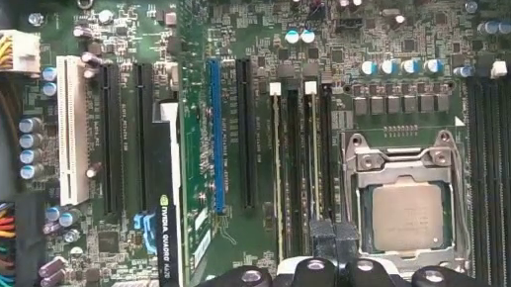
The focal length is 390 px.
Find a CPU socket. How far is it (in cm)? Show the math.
Position in the image: (400, 214)
Endpoints: (344, 207), (465, 197)
Size in pixels = √((465 - 344)² + (207 - 197)²) = 121 px
True size ≈ 7.5 cm
Distance = focal length × true size / size in pixels = 390 × 7.5 / 121 = 24.2 cm
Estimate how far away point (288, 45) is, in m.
0.244
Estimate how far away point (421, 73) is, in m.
0.247
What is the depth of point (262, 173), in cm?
24.1
